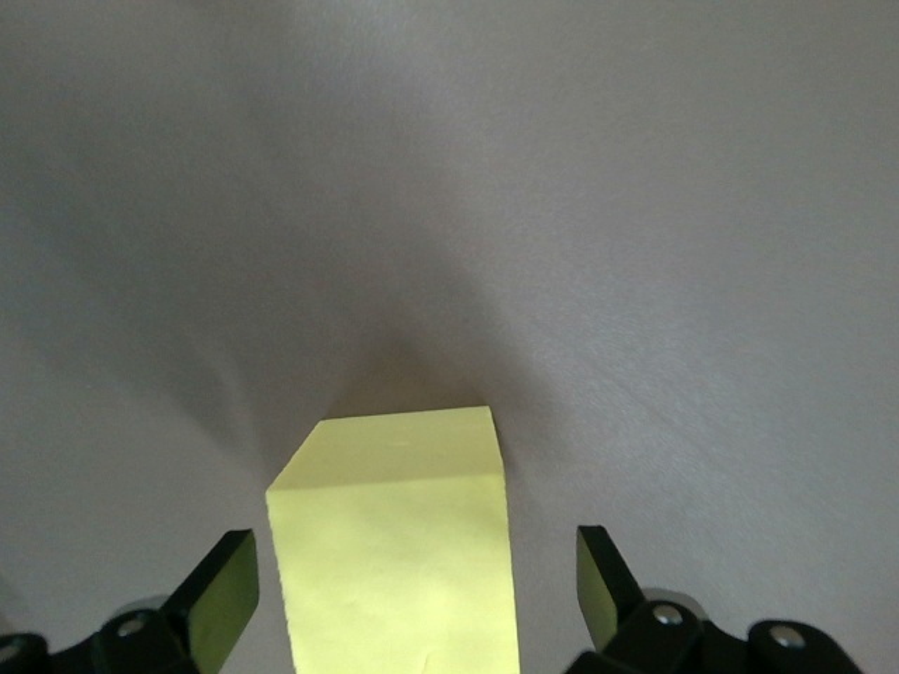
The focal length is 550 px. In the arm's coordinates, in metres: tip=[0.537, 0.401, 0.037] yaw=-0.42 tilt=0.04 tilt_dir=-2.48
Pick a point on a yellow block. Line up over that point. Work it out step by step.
Yellow block: pixel (396, 541)
Where the gripper would land: (417, 536)
Gap right in the picture: about -0.004 m
Gap up in the picture: about 0.007 m
Picture right, in the arm's axes = (cos(yaw), sin(yaw)) = (cos(-0.42), sin(-0.42)) = (0.913, -0.408)
Picture up, in the arm's axes = (-sin(yaw), cos(yaw)) = (0.408, 0.913)
Move = gap right * picture right + gap up * picture up = -0.004 * (0.913, -0.408) + 0.007 * (0.408, 0.913) = (-0.001, 0.008) m
Goal = tip + move = (0.537, 0.401) + (-0.001, 0.008) = (0.536, 0.409) m
Distance to move = sqrt((-0.001)^2 + 0.008^2) = 0.008 m
Lined up to begin with (within 0.02 m)? 0.008 < 0.02, so yes
